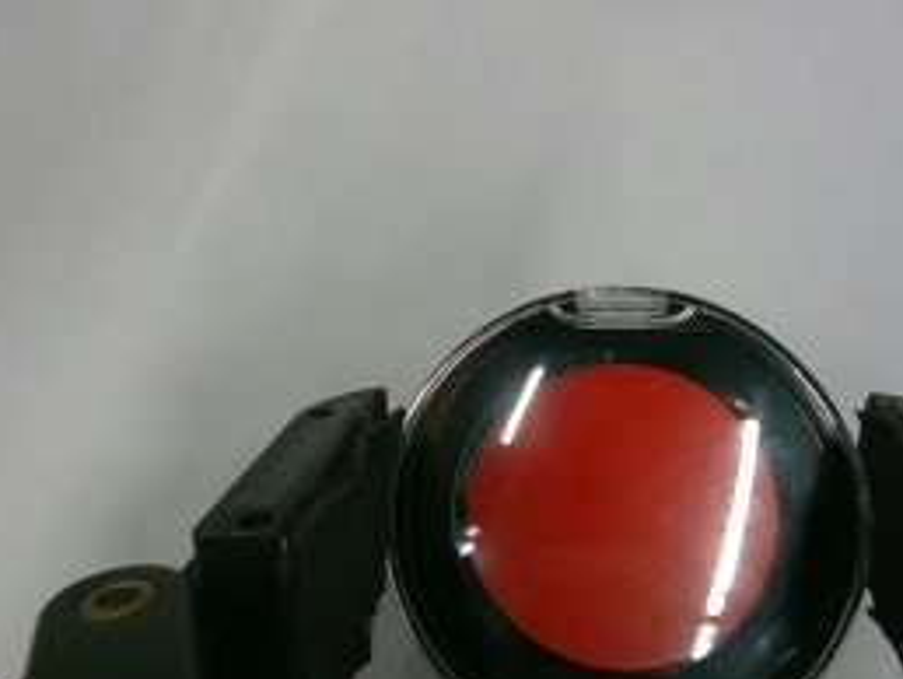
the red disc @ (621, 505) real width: 3 centimetres
